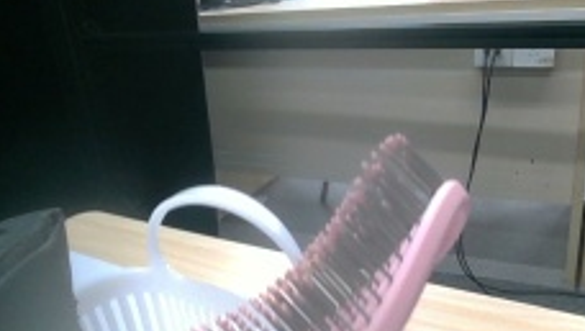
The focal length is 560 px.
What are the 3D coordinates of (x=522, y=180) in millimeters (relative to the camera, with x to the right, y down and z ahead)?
(564, 39, 1369)

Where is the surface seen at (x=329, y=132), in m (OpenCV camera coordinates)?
(0.105, -0.093, 1.590)

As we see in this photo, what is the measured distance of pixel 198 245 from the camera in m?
0.520

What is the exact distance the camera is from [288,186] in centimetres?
221.2

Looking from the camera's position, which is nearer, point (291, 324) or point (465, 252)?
point (291, 324)

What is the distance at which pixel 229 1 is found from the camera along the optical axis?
1958 millimetres

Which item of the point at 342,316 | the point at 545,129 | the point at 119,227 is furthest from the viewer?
the point at 545,129

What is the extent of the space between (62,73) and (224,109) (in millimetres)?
490

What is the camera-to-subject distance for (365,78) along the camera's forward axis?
4.804ft

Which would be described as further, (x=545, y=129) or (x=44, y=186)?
(x=44, y=186)

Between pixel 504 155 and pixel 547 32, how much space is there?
0.505m

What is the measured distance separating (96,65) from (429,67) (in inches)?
33.25

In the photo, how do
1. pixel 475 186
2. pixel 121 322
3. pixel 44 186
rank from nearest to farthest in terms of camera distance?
pixel 121 322 < pixel 475 186 < pixel 44 186

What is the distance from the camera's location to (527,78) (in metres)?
1.264

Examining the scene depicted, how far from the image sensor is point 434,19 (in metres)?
1.016

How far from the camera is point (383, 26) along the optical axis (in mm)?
1022

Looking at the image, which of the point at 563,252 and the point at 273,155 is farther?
the point at 273,155

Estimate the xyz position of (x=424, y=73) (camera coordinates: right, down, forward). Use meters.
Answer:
(0.322, -0.224, 1.372)

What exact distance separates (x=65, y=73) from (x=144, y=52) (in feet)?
0.863

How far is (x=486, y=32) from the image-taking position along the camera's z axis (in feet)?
3.061

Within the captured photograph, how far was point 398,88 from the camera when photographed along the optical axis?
1.426m

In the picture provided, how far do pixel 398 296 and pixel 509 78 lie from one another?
1.272m

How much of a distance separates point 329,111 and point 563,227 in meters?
0.698
